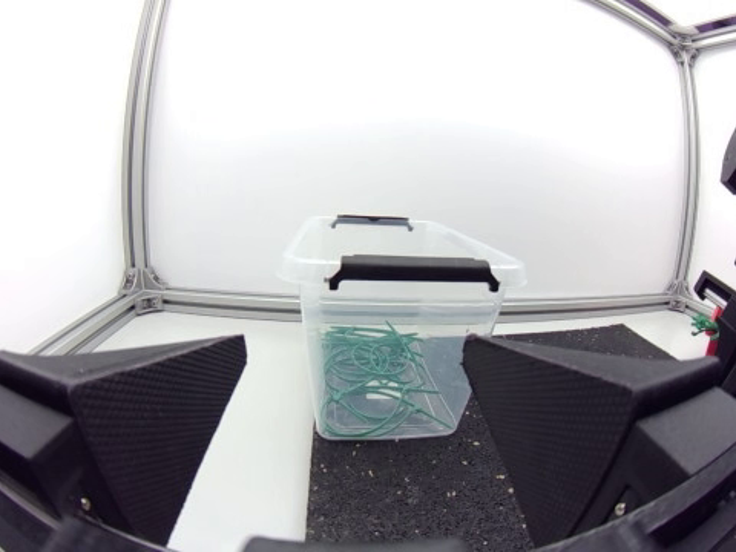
Query: Measure point column 154, row 262 to point column 195, row 450, straight line. (in millimetres) A rough figure will do. Leave out the unit.
Result: 659
Query: Point column 241, row 522 and point column 336, row 344: distance (millimetres)? A rough figure will do. Leave out the unit.
Result: 164
Query: Is the camera more than 100 millimetres away from point column 195, row 450? True or false?
Result: false
Query: Tell me if point column 192, row 390 is nearer to the camera than 30 millimetres. True or false?
Result: false
